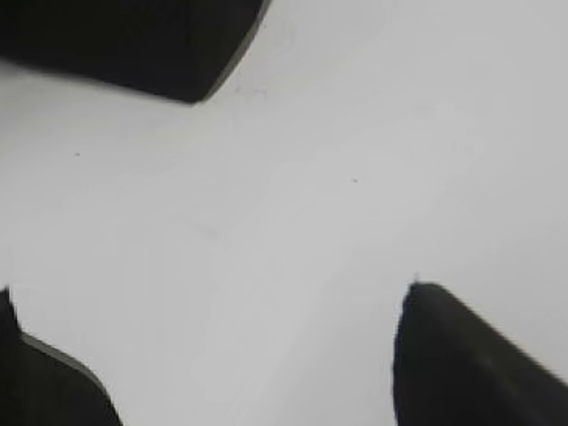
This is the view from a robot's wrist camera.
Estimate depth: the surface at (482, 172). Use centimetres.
Roughly 40.3 centimetres
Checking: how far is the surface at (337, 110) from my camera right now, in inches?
Roughly 16.6 inches
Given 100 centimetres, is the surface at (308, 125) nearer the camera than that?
Yes
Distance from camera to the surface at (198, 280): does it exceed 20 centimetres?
Yes
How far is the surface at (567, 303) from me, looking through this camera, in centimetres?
Roughly 36.8 centimetres
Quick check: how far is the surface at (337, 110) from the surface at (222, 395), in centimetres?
Roughly 16.9 centimetres
